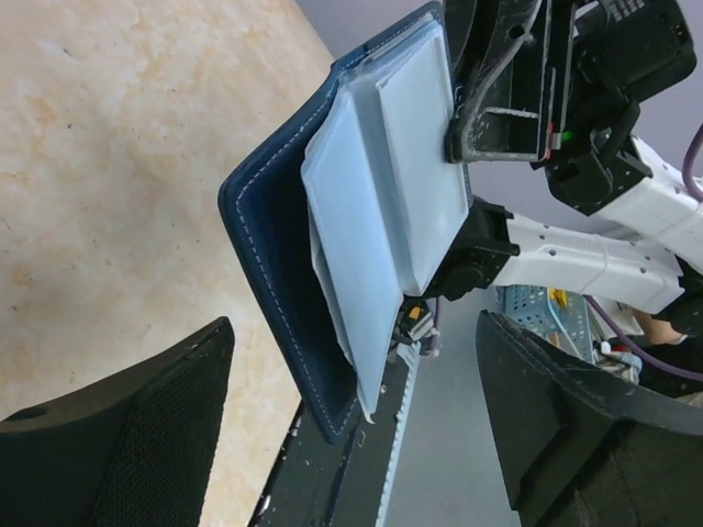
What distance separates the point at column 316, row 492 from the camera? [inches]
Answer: The camera is 14.6in from the point at column 316, row 492.
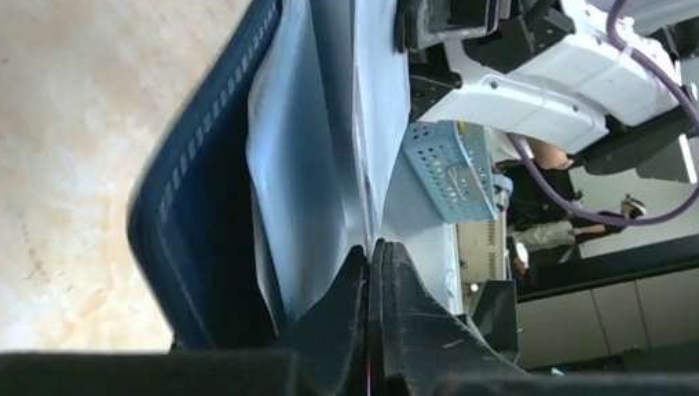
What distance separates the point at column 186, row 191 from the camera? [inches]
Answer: The camera is 3.7in from the point at column 186, row 191.
